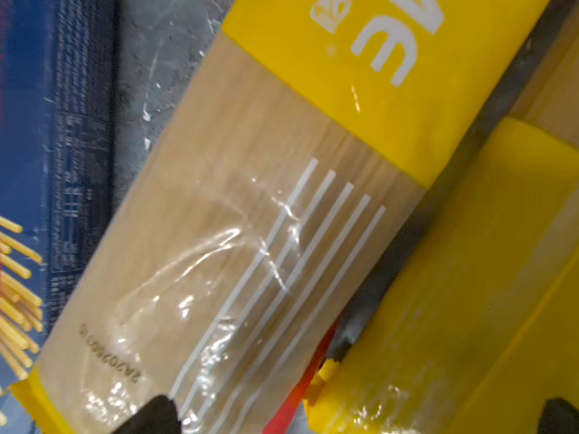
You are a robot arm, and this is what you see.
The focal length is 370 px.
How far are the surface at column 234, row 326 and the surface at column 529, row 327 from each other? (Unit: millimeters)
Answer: 89 mm
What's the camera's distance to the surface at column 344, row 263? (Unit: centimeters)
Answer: 10.8 cm
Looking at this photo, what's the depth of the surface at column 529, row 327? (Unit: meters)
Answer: 0.102 m
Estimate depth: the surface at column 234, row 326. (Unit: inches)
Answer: 4.5 in
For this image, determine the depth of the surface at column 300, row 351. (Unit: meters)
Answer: 0.120 m
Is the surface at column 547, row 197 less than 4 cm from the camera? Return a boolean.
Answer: false
